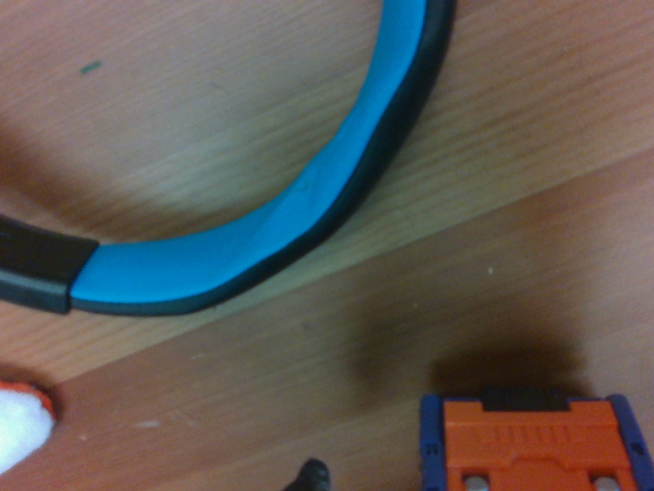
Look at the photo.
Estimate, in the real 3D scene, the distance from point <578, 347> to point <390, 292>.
4.7 cm
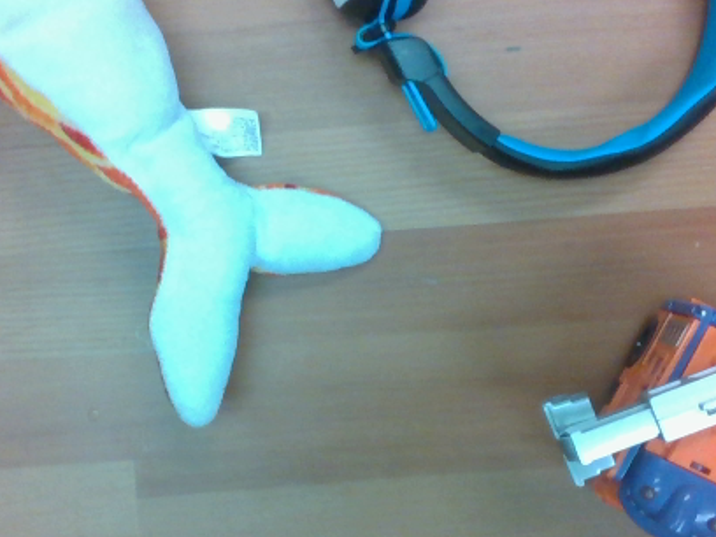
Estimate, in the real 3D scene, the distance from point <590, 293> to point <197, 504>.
17.8 cm
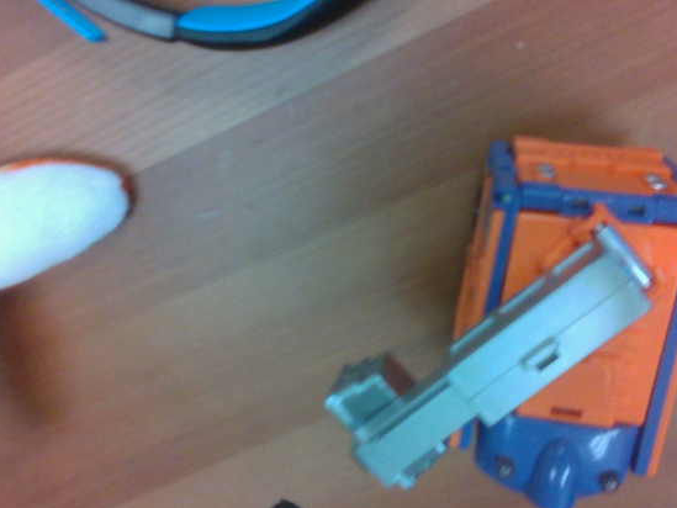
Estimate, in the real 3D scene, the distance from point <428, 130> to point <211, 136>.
6.5 cm
